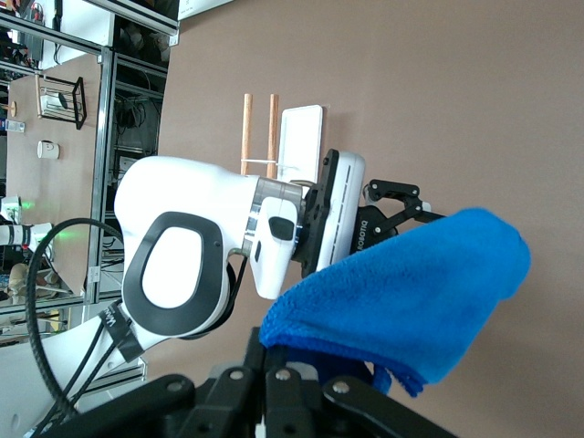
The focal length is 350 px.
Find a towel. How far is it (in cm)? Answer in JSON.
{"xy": [402, 306], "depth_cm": 16.4}
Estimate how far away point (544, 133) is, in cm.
44.9
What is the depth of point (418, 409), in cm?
56.3
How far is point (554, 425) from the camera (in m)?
0.442
